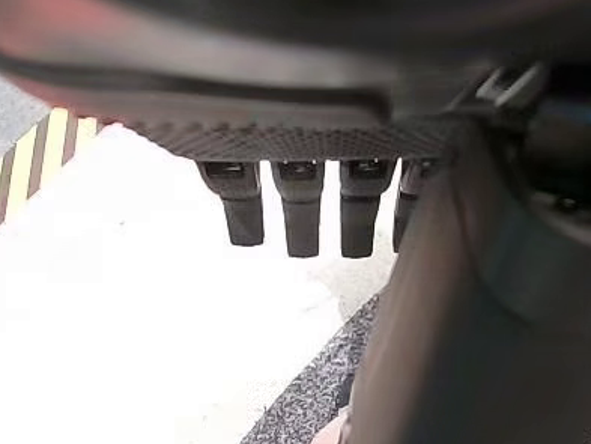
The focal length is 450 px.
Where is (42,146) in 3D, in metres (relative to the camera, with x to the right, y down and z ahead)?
(-0.375, -0.109, 0.723)

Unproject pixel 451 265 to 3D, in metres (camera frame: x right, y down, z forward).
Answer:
(0.022, 0.006, 0.062)

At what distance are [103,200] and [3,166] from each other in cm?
21.1

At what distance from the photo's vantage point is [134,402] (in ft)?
1.756

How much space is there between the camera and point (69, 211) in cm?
64.3

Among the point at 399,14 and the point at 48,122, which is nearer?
the point at 399,14

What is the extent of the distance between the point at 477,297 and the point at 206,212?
1.811 feet

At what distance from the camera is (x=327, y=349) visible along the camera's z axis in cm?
50.5

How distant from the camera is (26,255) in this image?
638 mm

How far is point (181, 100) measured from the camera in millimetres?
62

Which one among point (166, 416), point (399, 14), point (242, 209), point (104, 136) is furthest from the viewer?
point (104, 136)

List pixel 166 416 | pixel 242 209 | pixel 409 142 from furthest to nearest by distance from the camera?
pixel 166 416, pixel 242 209, pixel 409 142

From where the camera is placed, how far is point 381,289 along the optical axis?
0.506m

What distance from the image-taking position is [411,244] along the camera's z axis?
71 mm

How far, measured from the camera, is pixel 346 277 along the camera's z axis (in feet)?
1.698

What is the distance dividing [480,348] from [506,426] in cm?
1.5

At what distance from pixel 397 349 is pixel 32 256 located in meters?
0.675

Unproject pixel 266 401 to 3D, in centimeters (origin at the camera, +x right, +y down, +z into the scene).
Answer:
(-3.1, 20.6, 50.2)

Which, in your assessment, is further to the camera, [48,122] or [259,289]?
[48,122]

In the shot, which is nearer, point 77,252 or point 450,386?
point 450,386

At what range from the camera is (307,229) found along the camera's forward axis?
0.194 meters
